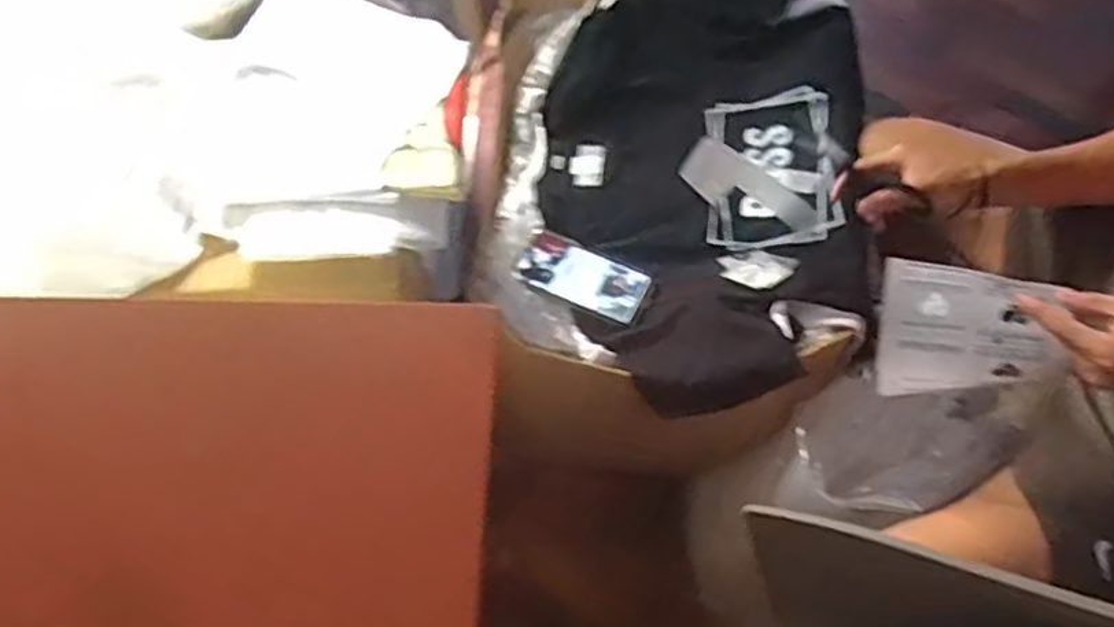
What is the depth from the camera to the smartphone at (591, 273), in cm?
103.5
